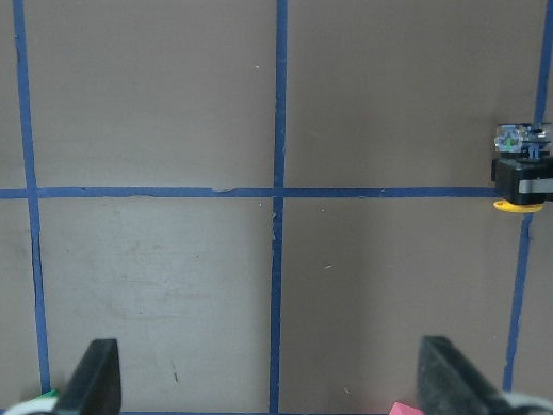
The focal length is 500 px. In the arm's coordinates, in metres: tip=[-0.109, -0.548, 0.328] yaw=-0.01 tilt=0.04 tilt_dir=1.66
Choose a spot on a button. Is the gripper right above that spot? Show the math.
Button: pixel (520, 180)
Spot straight below the gripper: (253, 211)
Error right in the picture ≈ 0.226 m
Error up in the picture ≈ 0.029 m
Picture right, in the arm's axes = (cos(yaw), sin(yaw)) = (cos(-0.01), sin(-0.01)) = (1.000, -0.010)
Picture up, in the arm's axes = (-sin(yaw), cos(yaw)) = (0.010, 1.000)
Move = error right × picture right + error up × picture up = 0.226 × (1.000, -0.010) + 0.029 × (0.010, 1.000) = (0.226, 0.027) m
New position = tip + move = (-0.109, -0.548) + (0.226, 0.027) = (0.117, -0.521) m
Distance to move = √(0.226² + 0.027²) = 0.228 m
Lined up (within 0.02 m)? 0.228 ≥ 0.02, so no
